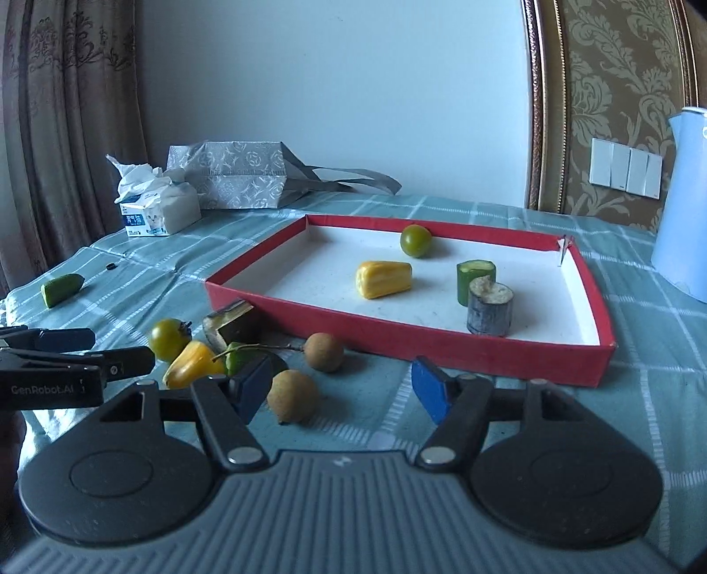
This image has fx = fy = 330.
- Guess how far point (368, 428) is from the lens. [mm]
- roughly 170mm
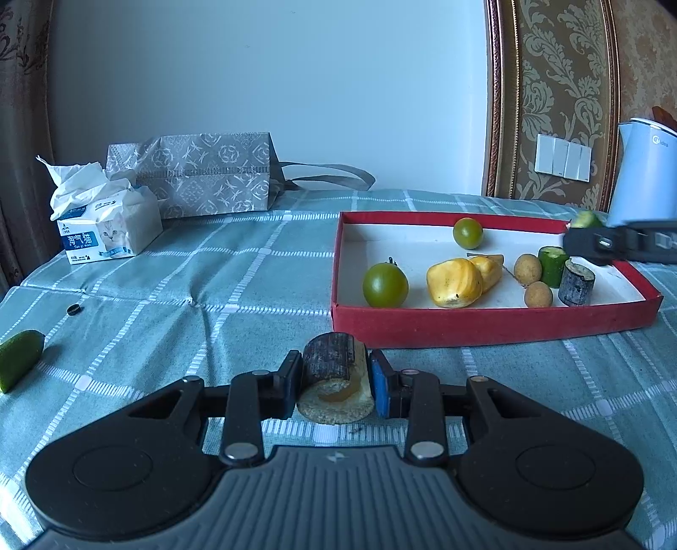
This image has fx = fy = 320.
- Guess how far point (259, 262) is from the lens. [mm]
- roughly 317mm
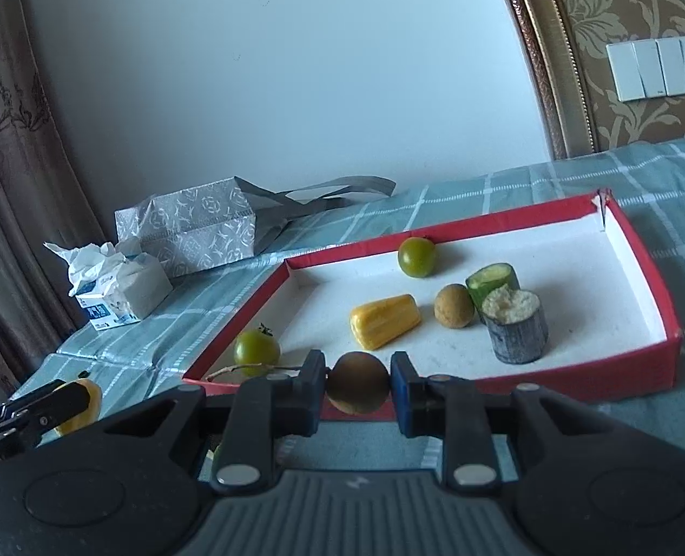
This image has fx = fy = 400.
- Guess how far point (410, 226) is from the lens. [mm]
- roughly 461mm
